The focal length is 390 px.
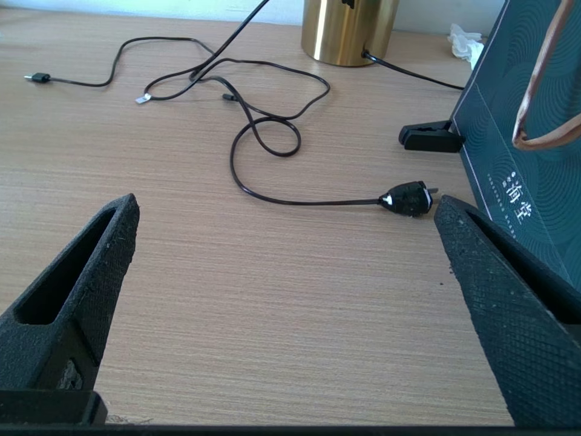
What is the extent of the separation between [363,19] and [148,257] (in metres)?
0.369

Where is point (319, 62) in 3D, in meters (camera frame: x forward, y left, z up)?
(0.511, -0.036, 0.202)

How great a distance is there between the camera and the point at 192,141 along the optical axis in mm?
397

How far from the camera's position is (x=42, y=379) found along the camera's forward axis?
61 millimetres

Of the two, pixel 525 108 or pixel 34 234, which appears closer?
pixel 525 108

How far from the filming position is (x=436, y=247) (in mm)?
334

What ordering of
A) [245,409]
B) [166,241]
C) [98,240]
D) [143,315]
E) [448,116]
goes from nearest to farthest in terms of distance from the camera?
[98,240]
[245,409]
[143,315]
[166,241]
[448,116]

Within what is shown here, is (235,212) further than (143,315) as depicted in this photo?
Yes

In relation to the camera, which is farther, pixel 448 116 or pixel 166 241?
pixel 448 116

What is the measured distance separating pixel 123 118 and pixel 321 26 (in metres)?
0.265

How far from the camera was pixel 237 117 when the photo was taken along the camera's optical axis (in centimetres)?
42.8

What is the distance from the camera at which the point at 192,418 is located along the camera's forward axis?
9.12 inches

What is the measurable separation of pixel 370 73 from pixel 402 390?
38.4 cm

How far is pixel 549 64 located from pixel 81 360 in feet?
1.078

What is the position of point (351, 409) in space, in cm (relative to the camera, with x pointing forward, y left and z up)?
(24.6, -3.8, -12.1)

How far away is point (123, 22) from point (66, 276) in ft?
1.947

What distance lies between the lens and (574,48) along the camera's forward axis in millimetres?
259

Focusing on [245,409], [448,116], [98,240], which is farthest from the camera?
[448,116]

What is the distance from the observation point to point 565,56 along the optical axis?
0.265m

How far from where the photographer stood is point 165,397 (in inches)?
9.40

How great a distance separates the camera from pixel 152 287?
0.943 feet

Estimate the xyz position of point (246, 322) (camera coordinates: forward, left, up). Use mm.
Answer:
(277, 33, -75)

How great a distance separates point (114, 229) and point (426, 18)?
1.976 ft
